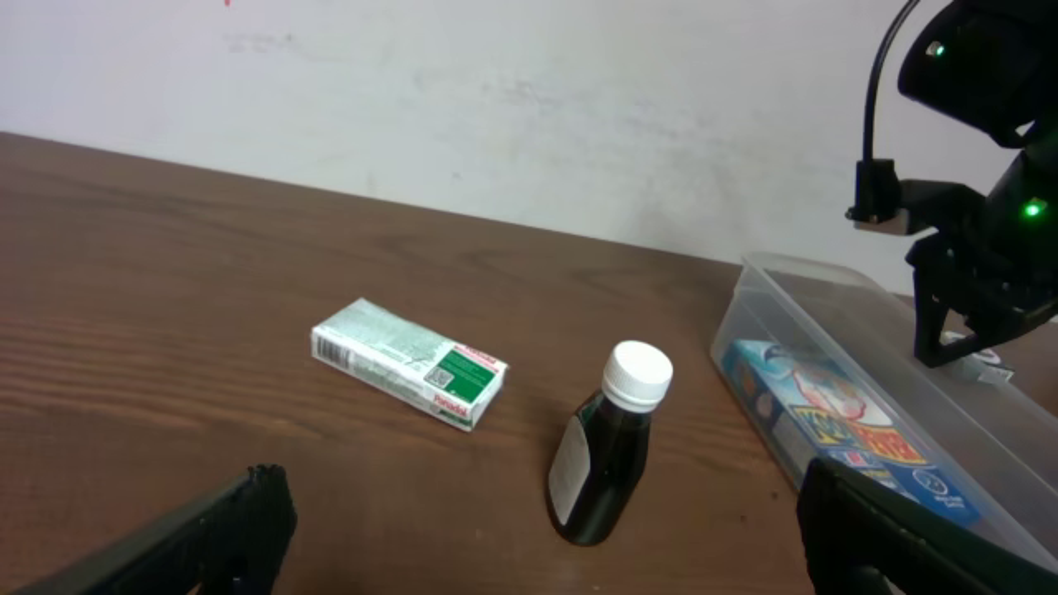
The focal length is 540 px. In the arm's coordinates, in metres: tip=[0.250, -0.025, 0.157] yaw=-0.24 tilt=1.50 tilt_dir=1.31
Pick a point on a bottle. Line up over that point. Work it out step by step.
Bottle: pixel (600, 456)
Going straight down, the gripper lands: below the picture
Error right in the picture ≈ 0.065 m
Error up in the picture ≈ 0.121 m
Picture right, in the arm's axes = (cos(yaw), sin(yaw)) = (cos(-0.24), sin(-0.24)) = (0.971, -0.238)
Picture up, in the arm's axes = (-sin(yaw), cos(yaw)) = (0.238, 0.971)
Move = error right · picture right + error up · picture up = 0.065 · (0.971, -0.238) + 0.121 · (0.238, 0.971) = (0.092, 0.102) m
Goal = tip + move = (0.250, -0.025) + (0.092, 0.102) = (0.342, 0.077) m
Length of the move = √(0.092² + 0.102²) = 0.137 m
Lined up before the move (within 0.02 m)? 0.137 ≥ 0.02, so no
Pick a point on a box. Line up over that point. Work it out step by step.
Box: pixel (424, 369)
Going straight down, the gripper lands: below the picture
Error right in the picture ≈ -0.031 m
Error up in the picture ≈ 0.201 m
Picture right, in the arm's axes = (cos(yaw), sin(yaw)) = (cos(-0.24), sin(-0.24)) = (0.971, -0.238)
Picture up, in the arm's axes = (-sin(yaw), cos(yaw)) = (0.238, 0.971)
Move = error right · picture right + error up · picture up = -0.031 · (0.971, -0.238) + 0.201 · (0.238, 0.971) = (0.018, 0.203) m
Goal = tip + move = (0.250, -0.025) + (0.018, 0.203) = (0.268, 0.178) m
Length of the move = √(0.018² + 0.203²) = 0.204 m
Lined up before the move (within 0.02 m)? 0.204 ≥ 0.02, so no
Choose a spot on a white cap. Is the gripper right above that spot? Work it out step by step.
White cap: pixel (637, 374)
Going straight down, the gripper lands: below the picture
Error right in the picture ≈ 0.067 m
Error up in the picture ≈ 0.127 m
Picture right, in the arm's axes = (cos(yaw), sin(yaw)) = (cos(-0.24), sin(-0.24)) = (0.971, -0.238)
Picture up, in the arm's axes = (-sin(yaw), cos(yaw)) = (0.238, 0.971)
Move = error right · picture right + error up · picture up = 0.067 · (0.971, -0.238) + 0.127 · (0.238, 0.971) = (0.095, 0.107) m
Goal = tip + move = (0.250, -0.025) + (0.095, 0.107) = (0.345, 0.082) m
Length of the move = √(0.095² + 0.107²) = 0.143 m
Lined up (within 0.02 m)? 0.143 ≥ 0.02, so no
